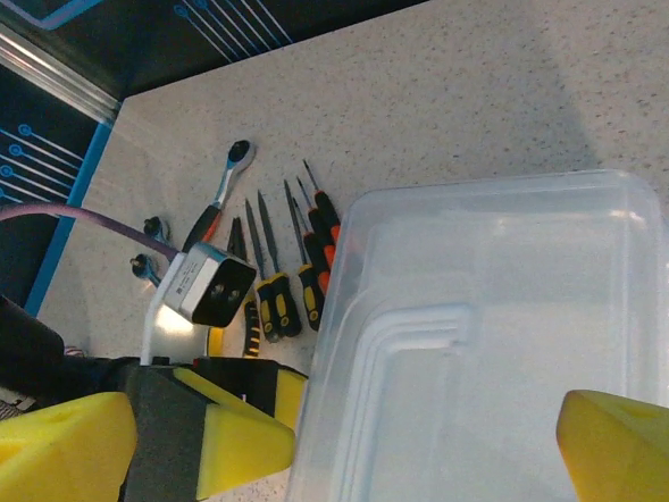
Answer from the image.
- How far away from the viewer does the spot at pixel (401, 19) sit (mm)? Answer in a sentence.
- Seen from the camera, the spot at pixel (401, 19) lies at a depth of 450 millimetres.
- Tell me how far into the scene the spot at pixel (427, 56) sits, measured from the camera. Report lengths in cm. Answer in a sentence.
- Relative to the camera, the spot at pixel (427, 56) sits at a depth of 41.4 centimetres.
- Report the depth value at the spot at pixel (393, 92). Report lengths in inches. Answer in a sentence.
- The distance from the camera to the spot at pixel (393, 92) is 16.6 inches.
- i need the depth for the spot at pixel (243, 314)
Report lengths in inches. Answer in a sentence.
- Measured from the camera, the spot at pixel (243, 314) is 16.7 inches away.
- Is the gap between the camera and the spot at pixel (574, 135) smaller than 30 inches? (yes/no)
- Yes
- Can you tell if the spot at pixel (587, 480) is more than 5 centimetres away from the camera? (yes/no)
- Yes
